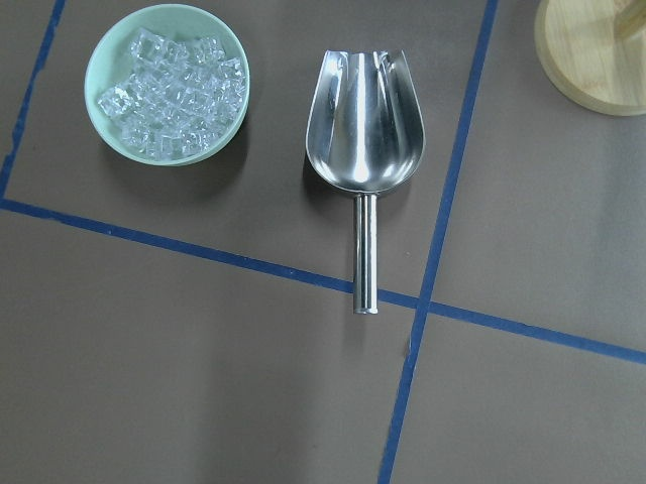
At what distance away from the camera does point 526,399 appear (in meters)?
0.395

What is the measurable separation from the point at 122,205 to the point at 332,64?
22.8cm

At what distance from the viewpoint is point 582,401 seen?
393 mm

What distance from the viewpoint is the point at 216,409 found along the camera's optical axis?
1.325ft

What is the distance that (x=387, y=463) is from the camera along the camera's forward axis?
15.52 inches

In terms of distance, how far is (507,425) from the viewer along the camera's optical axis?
39.4 centimetres

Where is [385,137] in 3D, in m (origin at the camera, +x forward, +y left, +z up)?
(0.396, -0.052, 0.087)

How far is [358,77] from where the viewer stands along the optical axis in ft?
1.345

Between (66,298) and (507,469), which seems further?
(66,298)

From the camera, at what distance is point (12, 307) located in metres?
0.420

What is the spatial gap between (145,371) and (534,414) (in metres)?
0.336

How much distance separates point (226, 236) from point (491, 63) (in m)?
0.288

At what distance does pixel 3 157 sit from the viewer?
435mm

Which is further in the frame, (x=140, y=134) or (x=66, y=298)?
(x=66, y=298)

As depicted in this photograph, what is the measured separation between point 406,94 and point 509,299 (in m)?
0.198

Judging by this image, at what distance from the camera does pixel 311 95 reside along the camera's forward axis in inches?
16.92

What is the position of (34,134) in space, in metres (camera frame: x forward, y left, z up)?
(0.436, 0.271, 0.099)

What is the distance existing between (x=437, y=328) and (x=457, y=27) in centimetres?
27.5

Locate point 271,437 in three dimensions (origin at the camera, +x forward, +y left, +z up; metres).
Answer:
(0.400, 0.046, -0.169)

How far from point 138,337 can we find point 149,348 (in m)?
0.014
